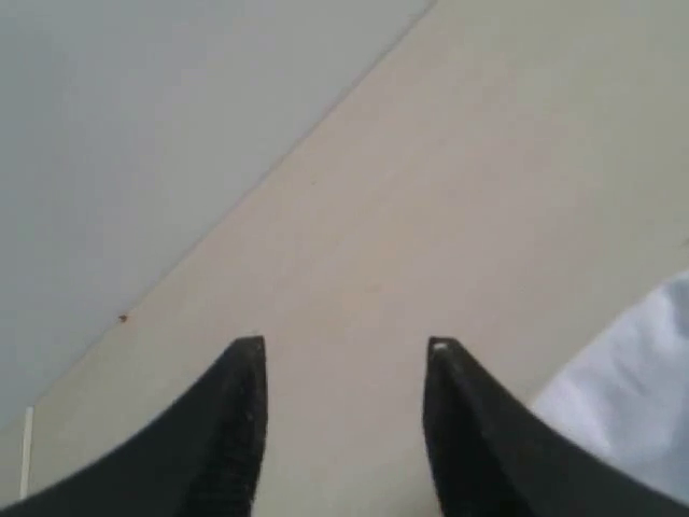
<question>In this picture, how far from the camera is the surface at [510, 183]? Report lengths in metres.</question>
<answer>0.258 m</answer>
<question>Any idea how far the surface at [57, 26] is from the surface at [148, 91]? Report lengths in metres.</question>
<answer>0.057 m</answer>
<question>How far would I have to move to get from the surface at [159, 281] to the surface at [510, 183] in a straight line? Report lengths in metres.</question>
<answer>0.283 m</answer>
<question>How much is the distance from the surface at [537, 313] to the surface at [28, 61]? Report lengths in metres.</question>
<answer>0.290 m</answer>
